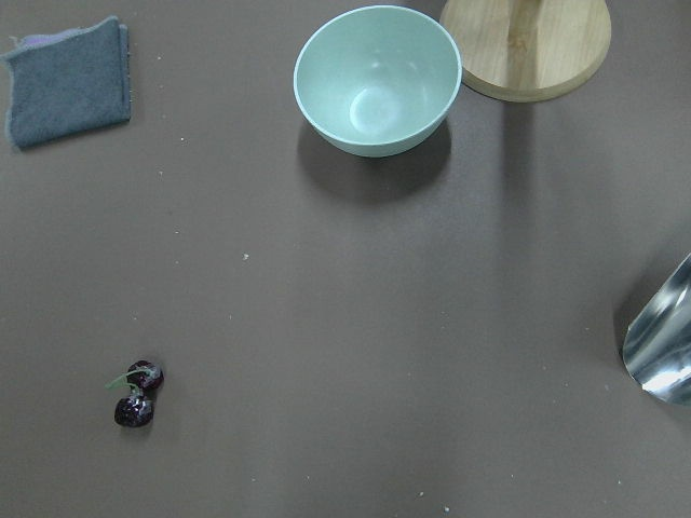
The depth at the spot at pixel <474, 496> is 347 mm.
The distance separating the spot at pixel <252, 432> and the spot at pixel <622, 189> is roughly 348 mm.
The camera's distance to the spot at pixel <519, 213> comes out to 404 mm.
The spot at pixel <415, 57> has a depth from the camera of 431 mm.
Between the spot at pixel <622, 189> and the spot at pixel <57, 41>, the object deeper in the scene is the spot at pixel <57, 41>.
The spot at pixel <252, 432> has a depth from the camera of 380 mm.
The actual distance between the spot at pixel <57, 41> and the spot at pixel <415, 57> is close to 373 mm.
